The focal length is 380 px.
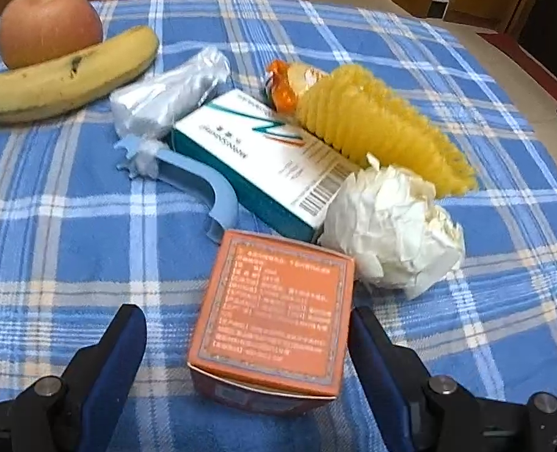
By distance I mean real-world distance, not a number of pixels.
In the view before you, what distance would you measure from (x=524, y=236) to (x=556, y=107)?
223.7cm

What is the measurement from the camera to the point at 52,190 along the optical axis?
16.8 cm

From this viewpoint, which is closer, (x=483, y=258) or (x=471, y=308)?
(x=471, y=308)

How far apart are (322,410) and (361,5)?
7.320ft

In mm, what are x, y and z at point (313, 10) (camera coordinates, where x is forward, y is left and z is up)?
(338, -39, 220)

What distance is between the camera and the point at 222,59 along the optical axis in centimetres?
20.2

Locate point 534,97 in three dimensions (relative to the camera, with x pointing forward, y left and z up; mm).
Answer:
(1685, -1481, 712)

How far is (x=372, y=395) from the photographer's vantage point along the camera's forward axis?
0.300 feet

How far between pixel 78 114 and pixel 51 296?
0.396 ft

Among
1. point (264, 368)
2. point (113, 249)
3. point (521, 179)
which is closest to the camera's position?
point (264, 368)

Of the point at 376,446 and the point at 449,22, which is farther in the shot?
the point at 449,22

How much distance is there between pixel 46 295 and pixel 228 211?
3.52 inches

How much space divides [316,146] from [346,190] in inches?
2.55

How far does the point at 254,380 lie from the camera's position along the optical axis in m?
0.097

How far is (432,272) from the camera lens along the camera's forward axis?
131mm

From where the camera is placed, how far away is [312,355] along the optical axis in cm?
10.3

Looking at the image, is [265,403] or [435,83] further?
[435,83]

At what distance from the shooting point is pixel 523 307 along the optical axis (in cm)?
17.9

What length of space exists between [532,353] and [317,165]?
15.9 cm

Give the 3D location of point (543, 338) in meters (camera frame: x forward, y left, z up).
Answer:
(0.169, -0.154, -0.065)

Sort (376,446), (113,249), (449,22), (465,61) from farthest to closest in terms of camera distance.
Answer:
1. (449,22)
2. (465,61)
3. (113,249)
4. (376,446)

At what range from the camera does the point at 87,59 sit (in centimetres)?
18.6

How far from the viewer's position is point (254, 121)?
19.1 cm
